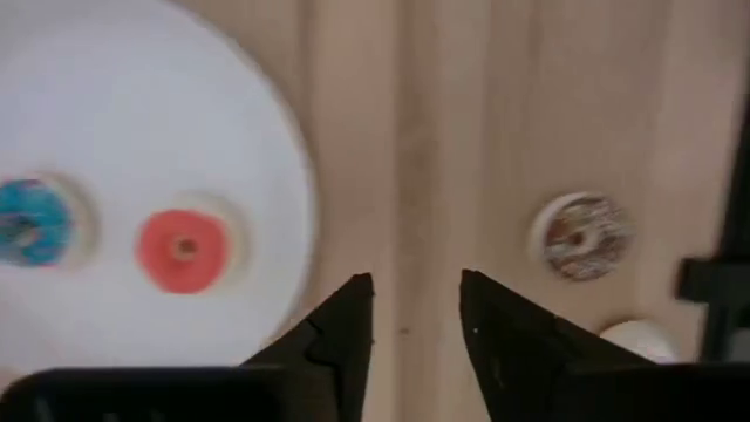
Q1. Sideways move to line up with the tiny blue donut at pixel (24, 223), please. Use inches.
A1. Approximately 7.3 inches to the left.

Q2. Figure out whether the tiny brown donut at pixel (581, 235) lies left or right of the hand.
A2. Hmm, right.

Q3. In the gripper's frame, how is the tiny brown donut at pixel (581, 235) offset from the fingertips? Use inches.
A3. It's 3.8 inches to the right, 0.9 inches down and 3.4 inches forward in the gripper's frame.

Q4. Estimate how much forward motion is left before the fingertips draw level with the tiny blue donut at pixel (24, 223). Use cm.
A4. Approx. 7.5 centimeters.

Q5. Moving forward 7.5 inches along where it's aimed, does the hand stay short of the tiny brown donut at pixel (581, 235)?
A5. no

